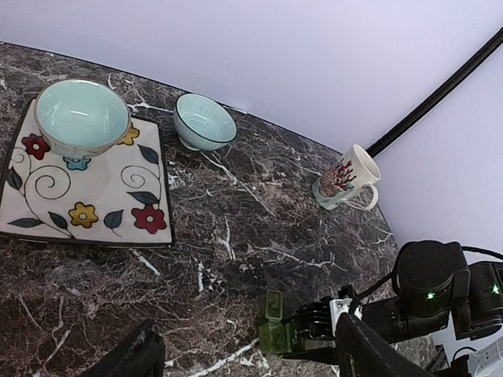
<question>Answer left or right: which side of the hand is the flowered square plate @ (107, 199) on in the photo?</question>
<answer>left</answer>
<question>Measured from the teal bowl @ (192, 110), is the flowered square plate @ (107, 199) up or down in the camera frame?</question>
<answer>down</answer>
<question>Horizontally, relative to the flowered square plate @ (107, 199), is the teal bowl @ (192, 110) left or right in the picture?</question>
<answer>right</answer>
<question>Would carrying the teal bowl @ (192, 110) to the flowered square plate @ (107, 199) move it farther from the camera or closer to the camera?</question>
<answer>closer</answer>
